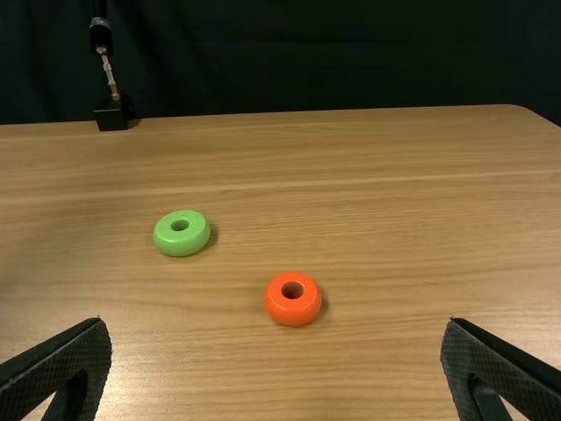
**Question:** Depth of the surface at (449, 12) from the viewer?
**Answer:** Approximately 60.4 cm

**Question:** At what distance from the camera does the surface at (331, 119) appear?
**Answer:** Approximately 56.9 cm

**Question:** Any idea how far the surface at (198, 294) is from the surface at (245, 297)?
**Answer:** Approximately 4.0 cm

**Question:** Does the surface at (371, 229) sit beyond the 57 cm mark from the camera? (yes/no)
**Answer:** No

